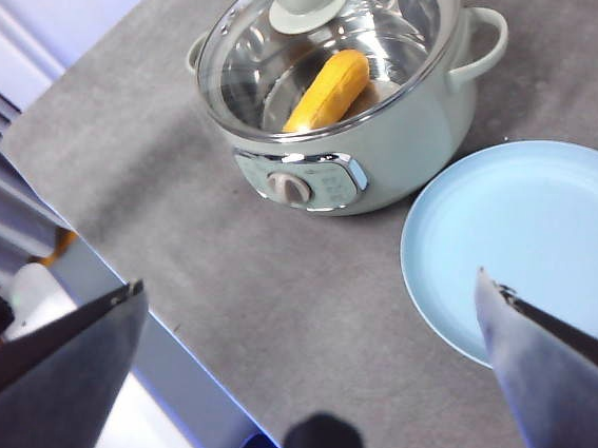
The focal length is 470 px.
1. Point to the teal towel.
Not in this picture.
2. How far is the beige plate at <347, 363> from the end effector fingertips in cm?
Not in view.
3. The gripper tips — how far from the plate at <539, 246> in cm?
31.3
